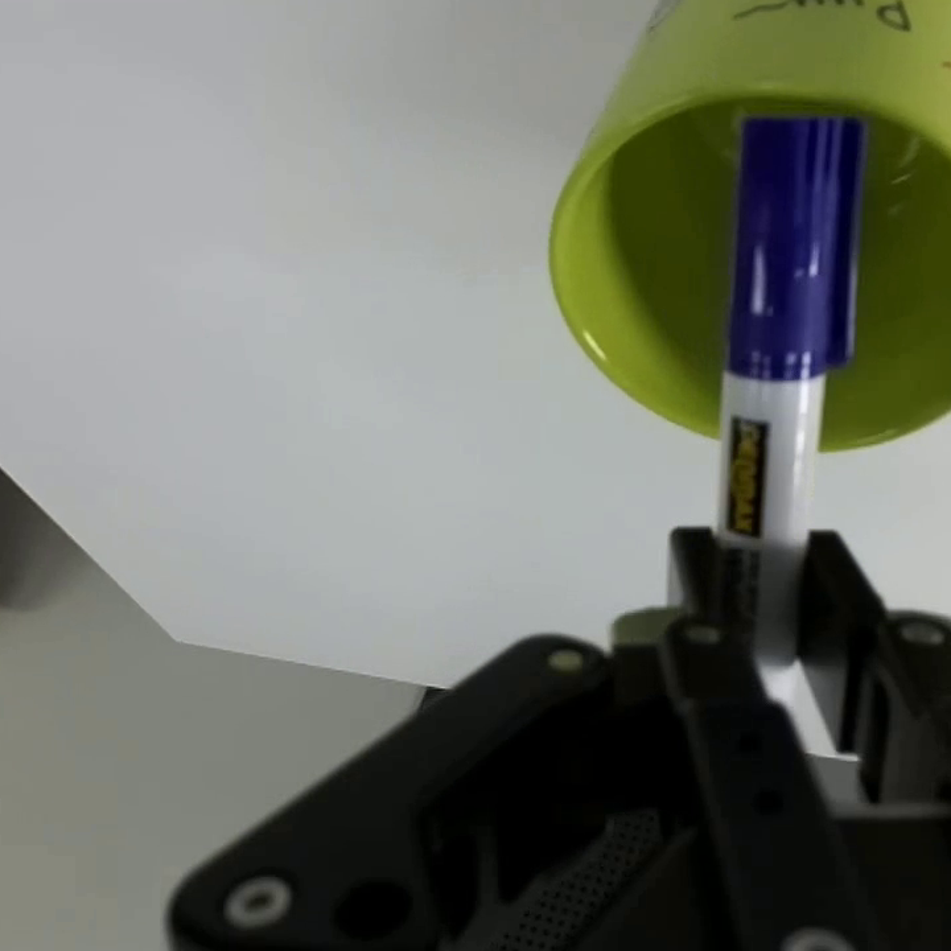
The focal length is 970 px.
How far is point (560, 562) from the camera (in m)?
0.46
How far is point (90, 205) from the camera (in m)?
0.35
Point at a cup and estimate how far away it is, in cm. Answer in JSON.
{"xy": [931, 68], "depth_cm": 13.5}
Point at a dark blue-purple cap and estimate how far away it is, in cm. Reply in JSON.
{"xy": [802, 153], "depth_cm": 13.8}
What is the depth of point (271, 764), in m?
0.93
